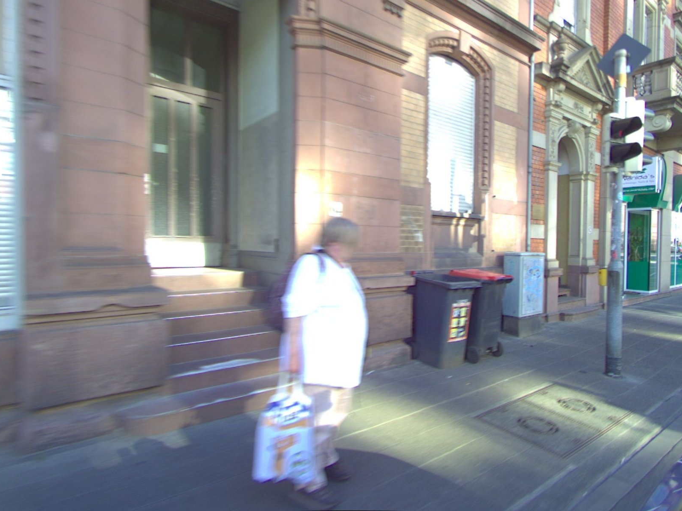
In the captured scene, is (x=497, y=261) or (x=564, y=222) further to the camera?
(x=564, y=222)

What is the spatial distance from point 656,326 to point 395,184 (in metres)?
5.65

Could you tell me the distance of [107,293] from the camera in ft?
10.0

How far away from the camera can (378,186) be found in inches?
187

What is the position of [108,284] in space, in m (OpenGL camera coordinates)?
(-1.69, -0.20, -3.12)

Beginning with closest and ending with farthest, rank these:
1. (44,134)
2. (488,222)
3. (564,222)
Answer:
(44,134) → (488,222) → (564,222)

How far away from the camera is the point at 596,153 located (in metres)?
8.77

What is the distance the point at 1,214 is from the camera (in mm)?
3023

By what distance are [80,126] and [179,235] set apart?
2.54 metres

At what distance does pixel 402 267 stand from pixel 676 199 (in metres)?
11.5

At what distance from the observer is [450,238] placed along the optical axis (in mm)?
6264

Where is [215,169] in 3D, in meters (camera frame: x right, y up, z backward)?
(-1.70, 1.12, -5.76)

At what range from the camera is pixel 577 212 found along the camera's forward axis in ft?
29.0

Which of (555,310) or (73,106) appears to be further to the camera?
(555,310)

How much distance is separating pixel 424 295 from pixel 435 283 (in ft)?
0.76

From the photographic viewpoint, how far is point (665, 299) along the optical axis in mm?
10554

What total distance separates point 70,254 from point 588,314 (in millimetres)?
8461

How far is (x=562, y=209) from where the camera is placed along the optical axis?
9.15 m

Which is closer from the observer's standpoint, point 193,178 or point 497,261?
point 193,178

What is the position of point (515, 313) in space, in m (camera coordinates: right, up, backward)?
(2.77, -0.88, -6.65)

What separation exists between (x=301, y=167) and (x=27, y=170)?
7.34 feet

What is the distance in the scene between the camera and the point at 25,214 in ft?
9.47

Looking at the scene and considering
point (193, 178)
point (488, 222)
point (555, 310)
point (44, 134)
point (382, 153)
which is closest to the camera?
point (44, 134)
